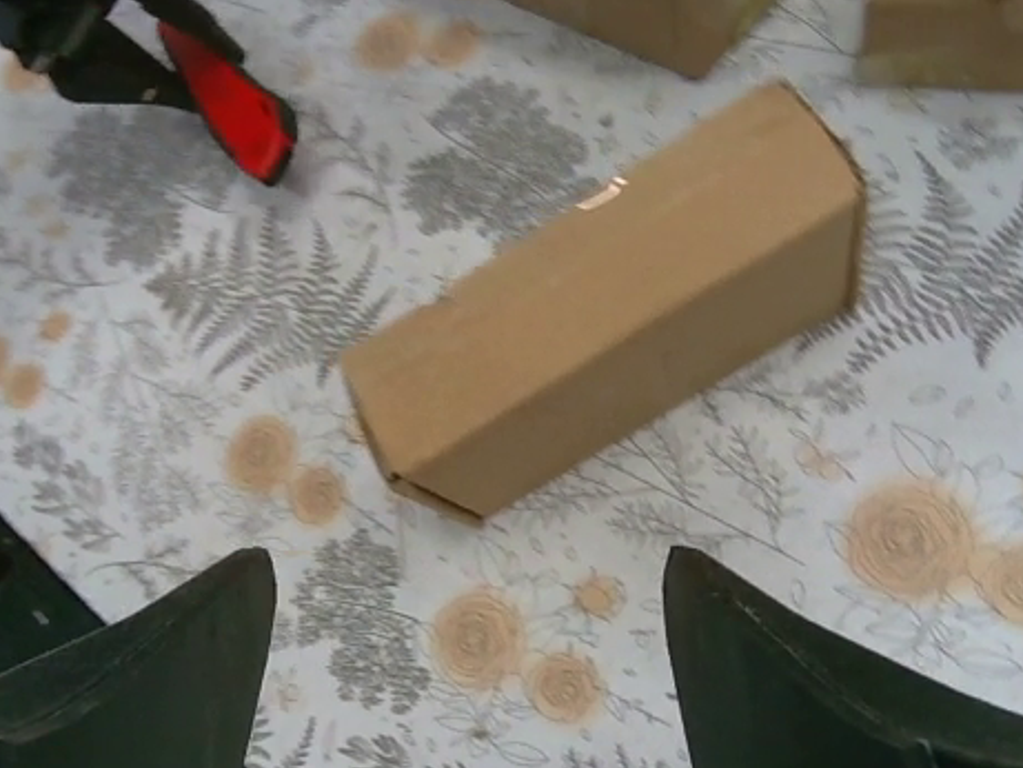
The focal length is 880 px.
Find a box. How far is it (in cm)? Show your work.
Location: (720, 249)
Endpoints: (375, 455), (854, 167)
Apparent size = √((854 − 375)² + (455 − 167)²) = 559 px
Physical size ≈ 17.9 cm
Depth = focal length × physical size / apparent size = 880 × 17.9 / 559 = 28.2 cm
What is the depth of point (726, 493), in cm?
34.8
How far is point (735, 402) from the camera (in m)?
0.356
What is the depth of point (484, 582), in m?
0.373
